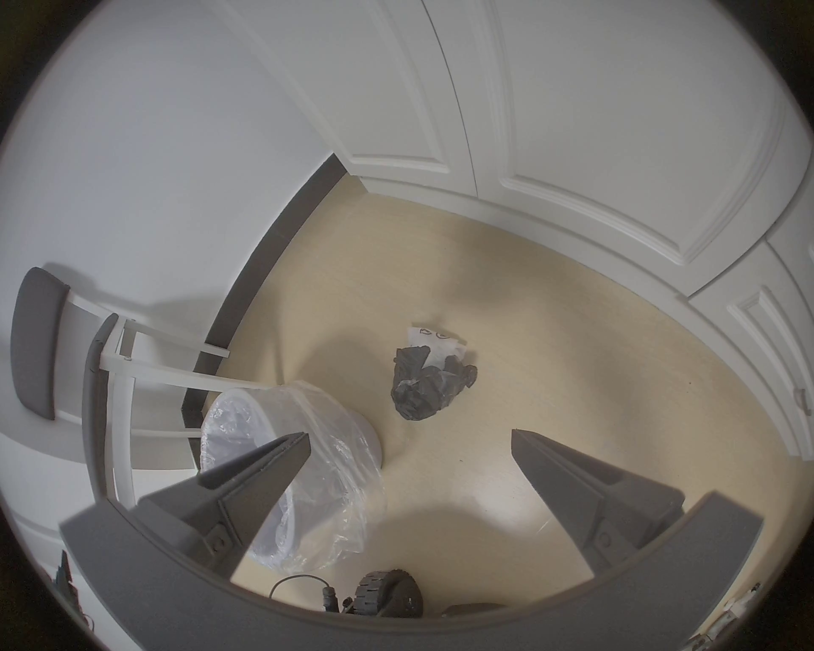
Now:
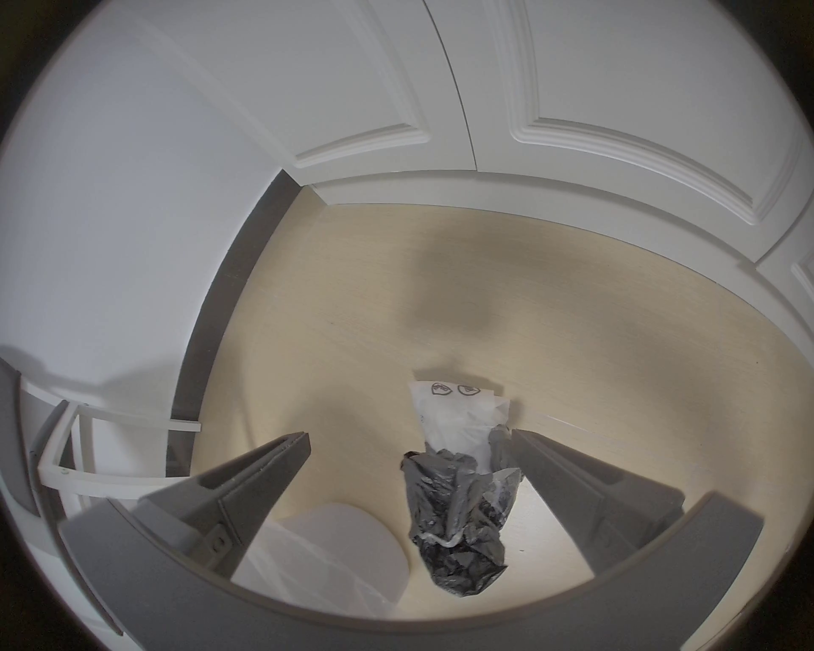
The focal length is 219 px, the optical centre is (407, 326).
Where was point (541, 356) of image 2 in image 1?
[495, 327]
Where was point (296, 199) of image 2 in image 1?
[342, 179]
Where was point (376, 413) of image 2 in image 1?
[381, 347]
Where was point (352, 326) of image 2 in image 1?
[375, 287]
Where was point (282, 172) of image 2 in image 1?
[334, 155]
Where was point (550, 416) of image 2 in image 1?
[492, 366]
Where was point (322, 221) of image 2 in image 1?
[362, 204]
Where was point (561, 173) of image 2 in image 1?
[531, 209]
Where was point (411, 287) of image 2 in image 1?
[421, 268]
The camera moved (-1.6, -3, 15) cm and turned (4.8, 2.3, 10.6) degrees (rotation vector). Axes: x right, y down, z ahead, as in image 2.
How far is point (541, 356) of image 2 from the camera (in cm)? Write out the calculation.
In image 1: (495, 327)
Lens distortion: too large to triangulate
Estimated depth ≈ 23.3 cm
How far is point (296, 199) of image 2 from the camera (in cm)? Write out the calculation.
In image 1: (342, 179)
Lens distortion: too large to triangulate
Estimated depth ≈ 60.0 cm
